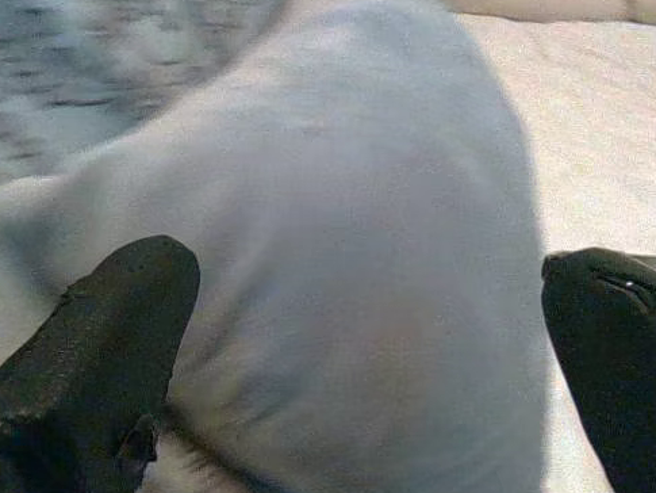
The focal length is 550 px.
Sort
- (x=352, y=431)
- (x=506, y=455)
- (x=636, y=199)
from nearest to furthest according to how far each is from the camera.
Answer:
(x=352, y=431) < (x=506, y=455) < (x=636, y=199)

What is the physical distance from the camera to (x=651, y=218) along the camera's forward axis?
50.7 cm

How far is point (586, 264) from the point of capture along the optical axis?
89 mm

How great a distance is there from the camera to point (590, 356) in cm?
8.6

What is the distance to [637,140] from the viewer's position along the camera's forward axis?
636 mm

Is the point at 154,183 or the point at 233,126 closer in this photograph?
the point at 154,183

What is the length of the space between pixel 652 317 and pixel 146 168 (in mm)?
145

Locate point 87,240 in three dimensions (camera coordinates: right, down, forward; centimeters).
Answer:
(-7.1, -0.2, 16.1)

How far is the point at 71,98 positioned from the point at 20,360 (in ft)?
0.500

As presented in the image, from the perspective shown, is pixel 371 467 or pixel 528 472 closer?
pixel 371 467

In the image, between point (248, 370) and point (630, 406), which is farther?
point (248, 370)

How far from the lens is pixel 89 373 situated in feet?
0.212

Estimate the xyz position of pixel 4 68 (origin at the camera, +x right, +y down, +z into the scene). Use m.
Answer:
(-0.101, -0.056, 0.169)

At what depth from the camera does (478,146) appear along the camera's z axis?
9.83 inches

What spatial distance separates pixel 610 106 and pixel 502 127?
54.0 centimetres

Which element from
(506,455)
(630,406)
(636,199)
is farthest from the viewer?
(636,199)

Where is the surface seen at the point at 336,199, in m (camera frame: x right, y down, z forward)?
(0.003, -0.015, 0.184)

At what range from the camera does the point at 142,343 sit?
0.258 ft

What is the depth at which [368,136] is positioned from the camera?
0.208m

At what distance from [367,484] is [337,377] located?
5.5 cm

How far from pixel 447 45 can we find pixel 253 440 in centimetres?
21.8

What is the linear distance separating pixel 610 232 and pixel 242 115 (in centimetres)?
40.4

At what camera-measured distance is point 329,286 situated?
17.6 centimetres
